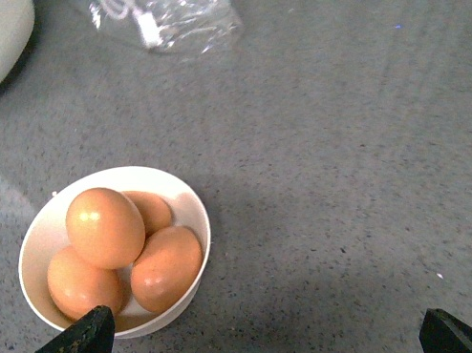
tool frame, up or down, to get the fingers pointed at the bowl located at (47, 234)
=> The gripper should go down.
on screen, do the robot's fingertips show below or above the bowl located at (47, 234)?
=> In the picture, the robot's fingertips are below the bowl located at (47, 234).
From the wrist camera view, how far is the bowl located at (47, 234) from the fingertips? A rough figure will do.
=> I'd put it at 20 centimetres.
